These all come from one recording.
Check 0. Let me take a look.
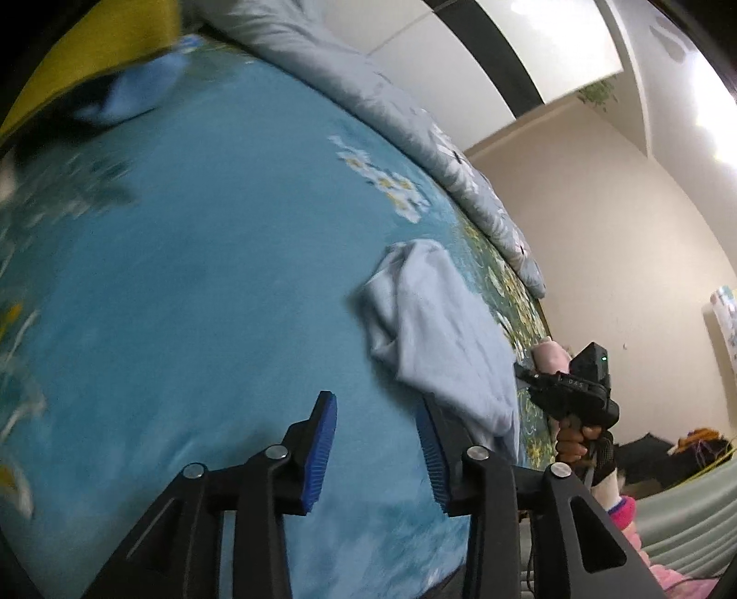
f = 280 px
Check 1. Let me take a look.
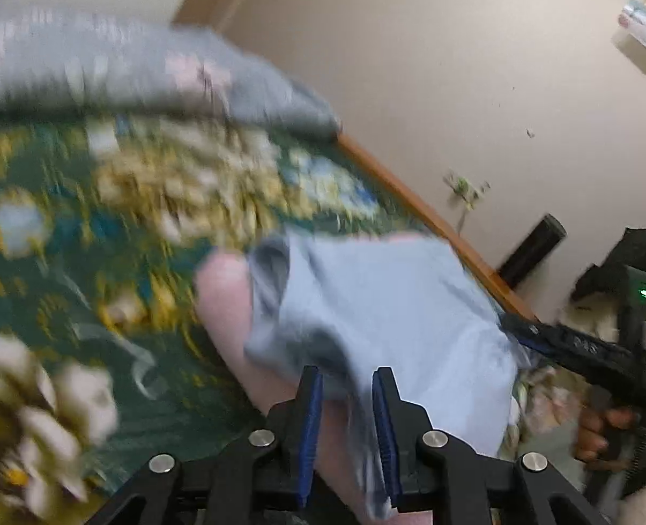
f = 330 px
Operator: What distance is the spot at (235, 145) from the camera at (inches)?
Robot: About 18.8 inches
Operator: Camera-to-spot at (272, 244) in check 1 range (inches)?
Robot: About 7.5 inches
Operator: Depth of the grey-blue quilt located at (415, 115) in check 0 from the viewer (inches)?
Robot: About 22.7 inches
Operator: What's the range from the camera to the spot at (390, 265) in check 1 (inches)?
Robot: About 9.3 inches
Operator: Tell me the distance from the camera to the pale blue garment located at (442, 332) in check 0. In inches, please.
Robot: About 9.3 inches
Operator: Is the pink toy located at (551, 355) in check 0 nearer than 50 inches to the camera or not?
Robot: Yes
